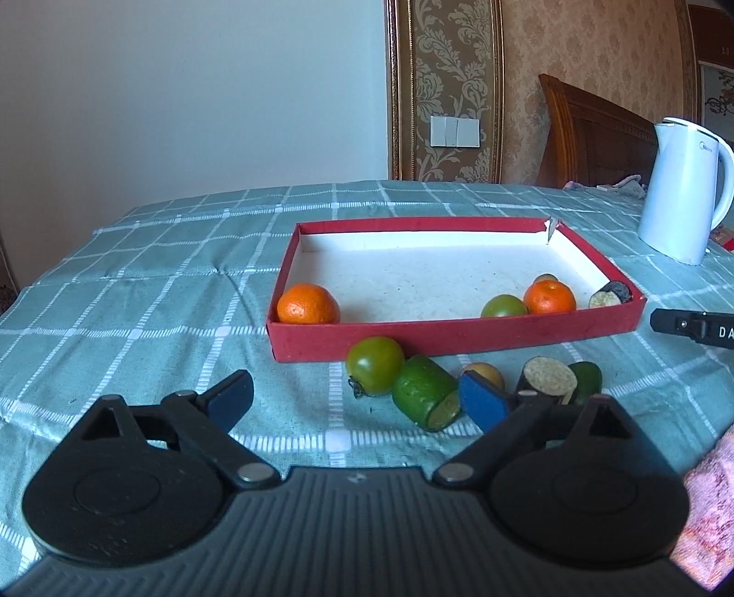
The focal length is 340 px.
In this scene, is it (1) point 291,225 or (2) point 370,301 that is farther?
(1) point 291,225

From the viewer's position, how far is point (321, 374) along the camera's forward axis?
21.8 cm

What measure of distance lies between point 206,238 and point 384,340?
13.58 inches

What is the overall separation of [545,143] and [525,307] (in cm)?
118.0

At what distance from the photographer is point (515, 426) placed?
76 millimetres

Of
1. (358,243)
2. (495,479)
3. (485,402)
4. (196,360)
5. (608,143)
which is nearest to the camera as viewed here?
(495,479)

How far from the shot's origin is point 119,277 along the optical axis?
1.141 ft

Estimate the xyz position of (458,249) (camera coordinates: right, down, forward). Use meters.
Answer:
(0.115, -0.046, 0.372)

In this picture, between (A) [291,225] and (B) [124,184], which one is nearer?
(A) [291,225]

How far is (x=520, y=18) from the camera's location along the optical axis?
0.802 meters

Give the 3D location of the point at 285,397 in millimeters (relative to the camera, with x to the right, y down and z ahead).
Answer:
(-43, 65, 197)

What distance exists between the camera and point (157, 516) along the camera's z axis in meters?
0.041

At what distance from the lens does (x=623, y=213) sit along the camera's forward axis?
1.845ft

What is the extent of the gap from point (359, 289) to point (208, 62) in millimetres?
768

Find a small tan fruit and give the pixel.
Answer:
(483, 372)

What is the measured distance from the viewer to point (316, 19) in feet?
2.190

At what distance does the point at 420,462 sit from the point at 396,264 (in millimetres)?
219

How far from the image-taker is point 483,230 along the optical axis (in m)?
0.378
